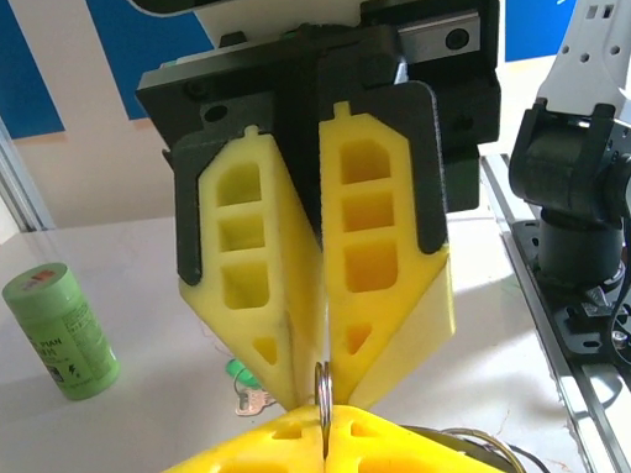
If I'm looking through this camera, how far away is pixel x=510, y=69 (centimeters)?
63.4
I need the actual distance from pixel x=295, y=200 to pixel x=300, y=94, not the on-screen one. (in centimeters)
2.8
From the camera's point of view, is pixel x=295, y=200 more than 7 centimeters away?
yes
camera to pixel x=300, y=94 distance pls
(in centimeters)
12.8
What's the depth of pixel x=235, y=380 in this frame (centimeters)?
38.4
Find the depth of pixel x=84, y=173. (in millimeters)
792
